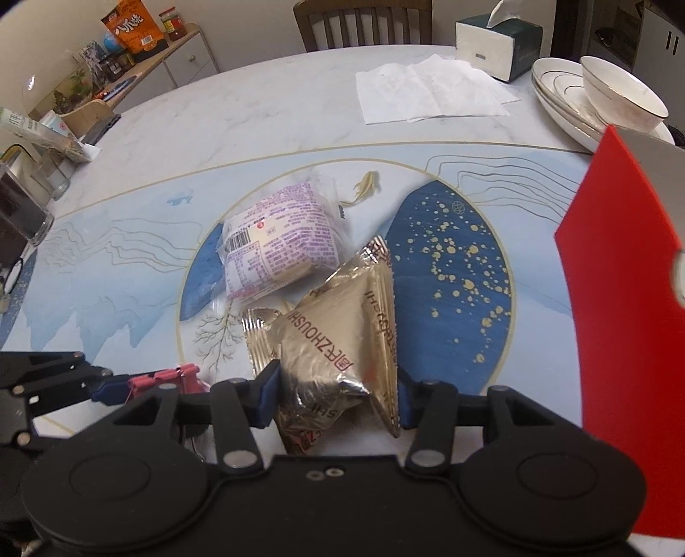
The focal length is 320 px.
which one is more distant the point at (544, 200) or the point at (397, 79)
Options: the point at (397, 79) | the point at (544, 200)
the point at (397, 79)
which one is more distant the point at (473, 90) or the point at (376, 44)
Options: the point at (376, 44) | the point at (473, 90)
the point at (376, 44)
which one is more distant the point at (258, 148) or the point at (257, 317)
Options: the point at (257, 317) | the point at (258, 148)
the point at (258, 148)
